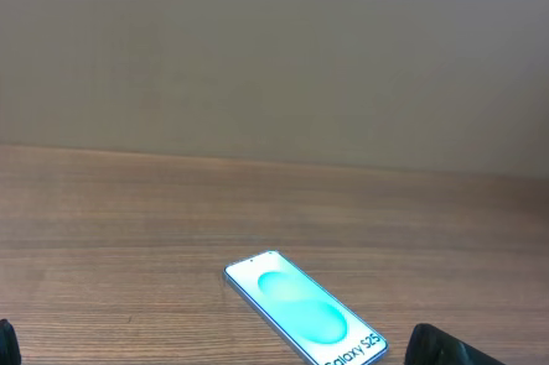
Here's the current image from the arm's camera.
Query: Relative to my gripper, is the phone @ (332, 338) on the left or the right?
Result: Right.
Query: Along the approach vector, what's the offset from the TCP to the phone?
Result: 17.4 centimeters.
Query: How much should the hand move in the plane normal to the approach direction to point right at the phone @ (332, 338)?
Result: Right: 9.3 centimeters and down: 17.2 centimeters.
